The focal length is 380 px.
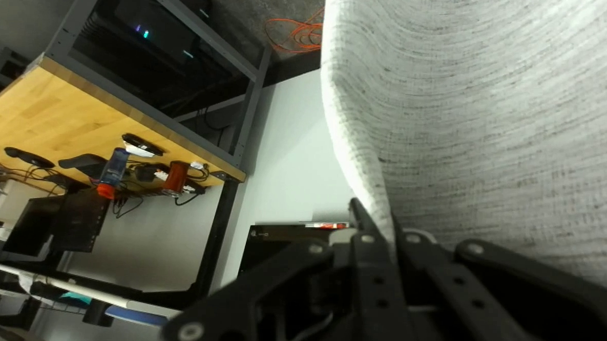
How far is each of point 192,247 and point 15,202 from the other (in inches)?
85.91

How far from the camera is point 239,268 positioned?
5.686 ft

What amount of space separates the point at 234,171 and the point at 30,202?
7.404 ft

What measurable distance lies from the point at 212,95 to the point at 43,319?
2.137 m

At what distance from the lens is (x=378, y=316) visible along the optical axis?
0.277ft

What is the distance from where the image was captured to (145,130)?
5.277 ft

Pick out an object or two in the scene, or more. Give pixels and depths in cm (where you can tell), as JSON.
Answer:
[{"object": "curtain", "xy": [480, 118]}, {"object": "wooden desk", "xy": [40, 105], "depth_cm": 157.3}]

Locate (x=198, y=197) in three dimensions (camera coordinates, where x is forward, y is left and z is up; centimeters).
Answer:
(217.9, 61.3, -15.9)

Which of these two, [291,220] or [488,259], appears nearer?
[488,259]

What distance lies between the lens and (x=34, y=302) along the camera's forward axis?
3044 mm

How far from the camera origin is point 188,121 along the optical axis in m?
2.564

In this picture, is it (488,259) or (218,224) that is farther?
(218,224)

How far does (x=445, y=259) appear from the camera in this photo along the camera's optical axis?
114 millimetres

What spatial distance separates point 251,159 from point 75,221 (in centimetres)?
119.5

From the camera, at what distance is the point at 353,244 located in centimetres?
12.5

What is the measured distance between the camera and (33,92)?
1.471 m

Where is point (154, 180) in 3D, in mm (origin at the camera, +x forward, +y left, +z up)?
(2078, 830, -54)

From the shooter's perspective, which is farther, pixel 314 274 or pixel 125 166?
pixel 125 166
